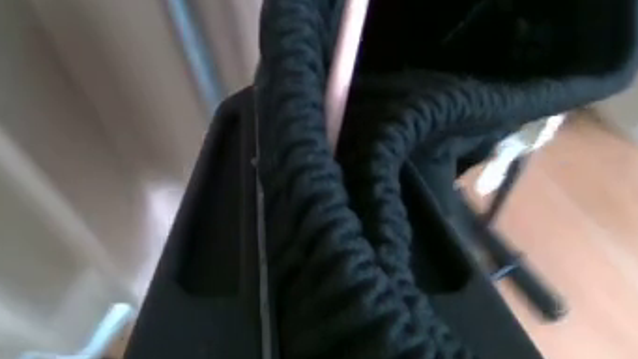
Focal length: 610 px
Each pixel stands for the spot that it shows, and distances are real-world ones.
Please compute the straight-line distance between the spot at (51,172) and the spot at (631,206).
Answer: distance from the spot at (51,172) to the spot at (631,206) is roughly 1.096 m
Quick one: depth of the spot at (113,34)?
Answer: From the lens, the spot at (113,34) is about 0.575 m away.
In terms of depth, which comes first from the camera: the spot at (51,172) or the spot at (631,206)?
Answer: In the depth comparison of the spot at (51,172) and the spot at (631,206), the closer one is the spot at (51,172).
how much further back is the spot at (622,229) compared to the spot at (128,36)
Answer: Relative to the camera, the spot at (622,229) is deeper than the spot at (128,36) by 0.669 m.
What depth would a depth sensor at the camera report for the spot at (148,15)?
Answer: From the lens, the spot at (148,15) is about 0.554 m away.
